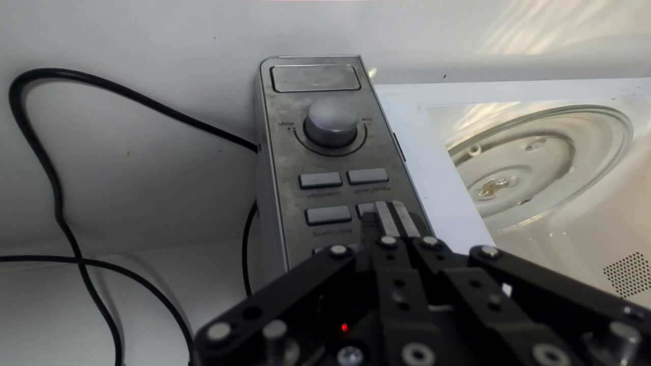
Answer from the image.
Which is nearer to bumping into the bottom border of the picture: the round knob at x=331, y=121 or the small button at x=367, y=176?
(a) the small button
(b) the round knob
(a) the small button
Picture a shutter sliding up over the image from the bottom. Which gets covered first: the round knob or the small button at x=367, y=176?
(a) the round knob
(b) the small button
(b) the small button
